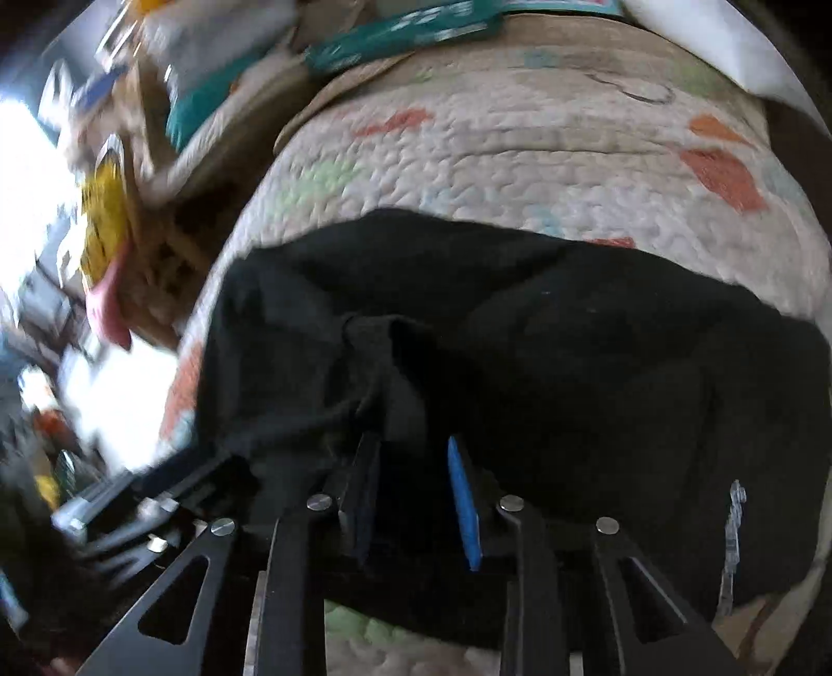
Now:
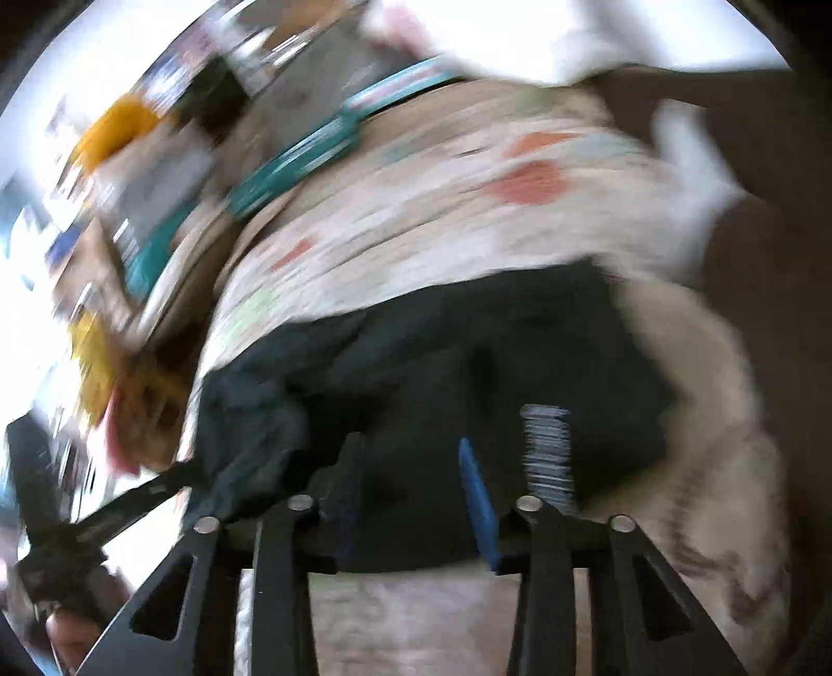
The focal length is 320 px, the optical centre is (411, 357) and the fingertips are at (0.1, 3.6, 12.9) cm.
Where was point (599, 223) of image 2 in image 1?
[794, 270]
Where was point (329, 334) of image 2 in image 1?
[471, 252]
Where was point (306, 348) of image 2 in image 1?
[424, 259]
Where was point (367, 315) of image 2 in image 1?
[557, 250]
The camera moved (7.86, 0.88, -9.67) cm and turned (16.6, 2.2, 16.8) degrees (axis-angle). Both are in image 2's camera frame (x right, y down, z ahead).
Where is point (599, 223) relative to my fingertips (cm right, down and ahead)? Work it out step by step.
Same point in image 1: (794, 270)
Lens distortion: too large to triangulate
Estimated depth ≈ 22.2 cm
Right of the camera ≈ 16.1 cm
Down from the camera ≈ -11.6 cm
From the fingertips = (right, down, depth) - fingertips = (16.1, -11.6, 22.2) - (0.1, 3.6, 12.9) = (16.0, -15.2, 9.3) cm
Would closing now pinch that exact spot? no
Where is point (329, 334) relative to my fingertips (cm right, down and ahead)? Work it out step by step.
Same point in image 1: (471, 252)
Lens distortion: small
With the camera's turn undone = (471, 252) rotated by (-16.6, -2.2, -16.8) degrees = (438, 337)
Disparity in x = 438 - 329 = 109 px
Pixels from centre = 438 - 411 = 27 px
Depth = (focal length * move right - pixels from centre * move ahead) / disparity = (320 * 7.86 - 27 * (-9.67)) / 109 = (2515.2 - (-261.09)) / 109 = 2776.29 / 109 = 25.5 cm
Right of the camera = (x - centre x) * depth / focal length = (329 - 411) * 25.5 / 320 = -6.5 cm
Down from the camera = (y - centre y) * depth / focal length = (334 - 357) * 25.5 / 320 = -1.8 cm
From the fingertips = (right, down, depth) - fingertips = (-6.5, -1.8, 25.5) - (0.1, 3.6, 12.9) = (-6.6, -5.4, 12.6) cm
Would closing now pinch that exact spot? no
